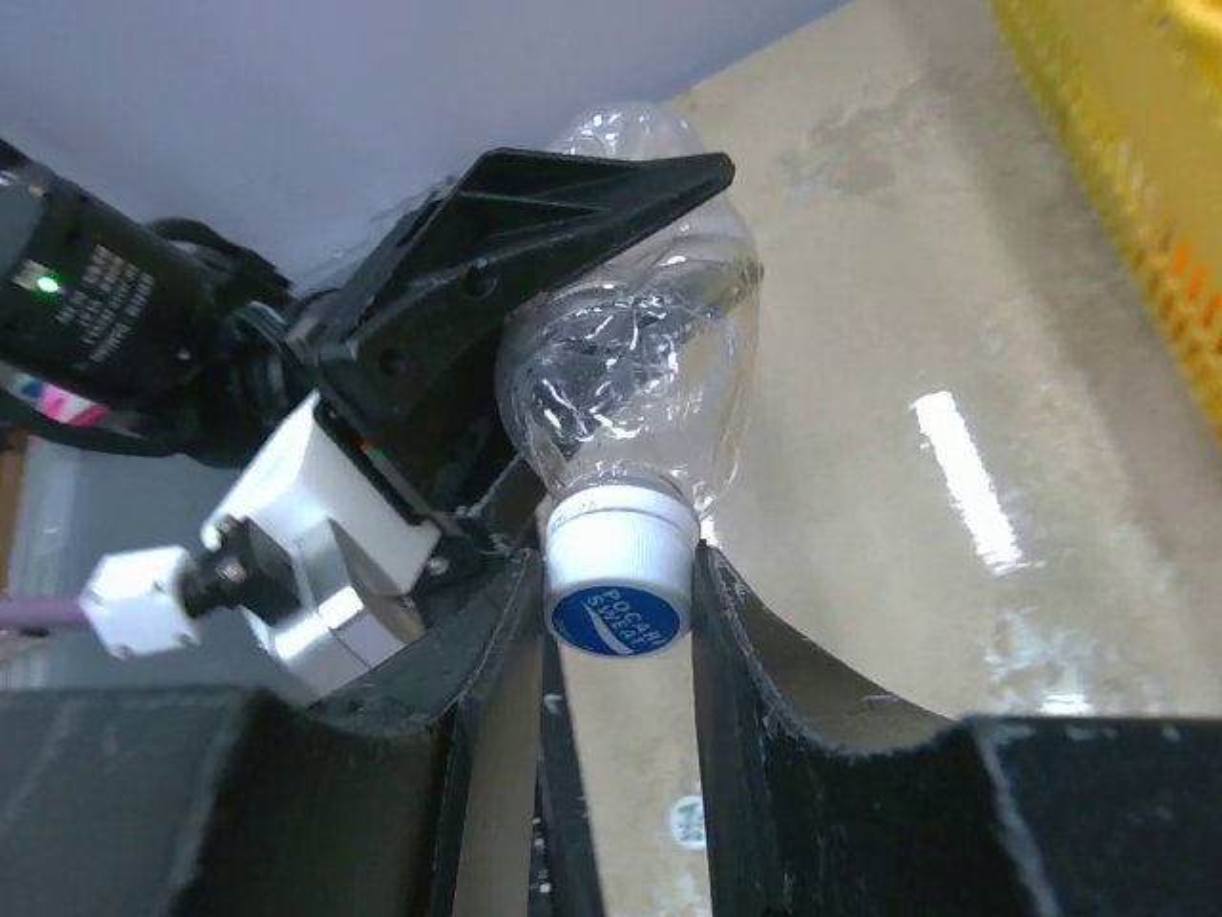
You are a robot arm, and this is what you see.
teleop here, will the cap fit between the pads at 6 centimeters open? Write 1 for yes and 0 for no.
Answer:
1
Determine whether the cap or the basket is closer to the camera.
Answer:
cap
